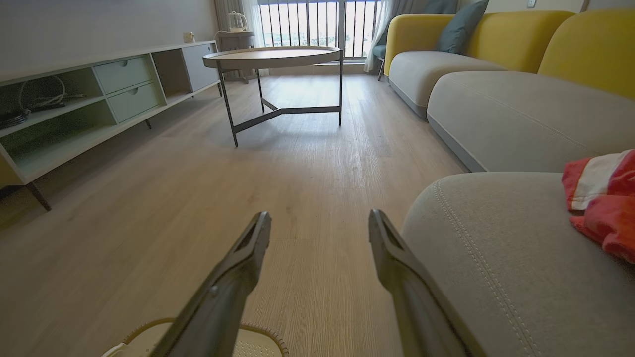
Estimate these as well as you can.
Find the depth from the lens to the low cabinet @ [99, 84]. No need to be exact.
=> It's roughly 119 cm from the lens.
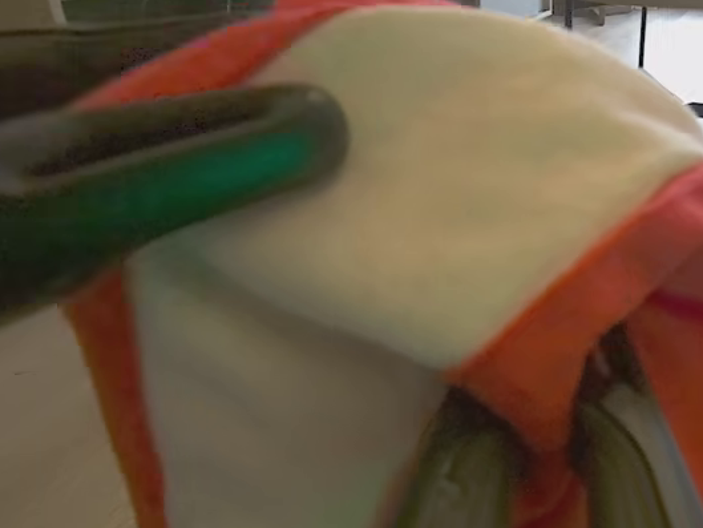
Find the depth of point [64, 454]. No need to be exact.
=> It's roughly 99 cm from the lens.
